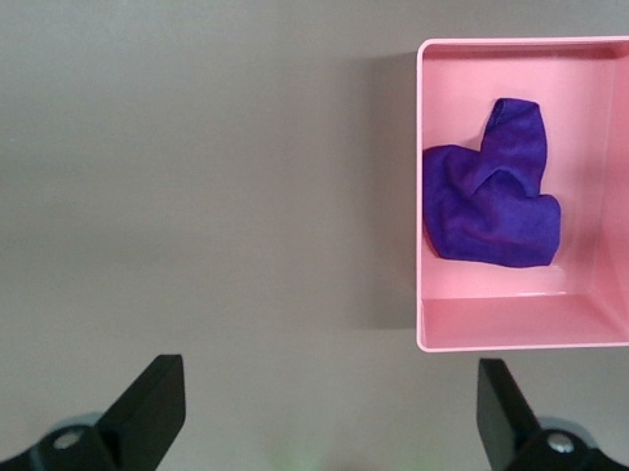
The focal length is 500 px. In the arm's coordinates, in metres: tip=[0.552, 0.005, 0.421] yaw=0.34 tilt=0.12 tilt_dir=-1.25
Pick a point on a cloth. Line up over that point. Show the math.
Cloth: at (490, 198)
Going straight down, the gripper lands at: (356, 152)
Offset right in the picture: about 0.148 m
Offset up in the picture: about -0.046 m
Picture right, in the arm's axes = (cos(yaw), sin(yaw)) = (cos(0.34), sin(0.34)) = (0.943, 0.333)
Picture up, in the arm's axes = (-sin(yaw), cos(yaw)) = (-0.333, 0.943)
Move = offset right * picture right + offset up * picture up = 0.148 * (0.943, 0.333) + (-0.046) * (-0.333, 0.943) = (0.155, 0.006) m
Target = tip + move = (0.552, 0.005) + (0.155, 0.006) = (0.707, 0.011) m
Length of the move = sqrt(0.155^2 + 0.006^2) = 0.155 m
Lined up before the move (within 0.02 m)? 0.155 >= 0.02, so no
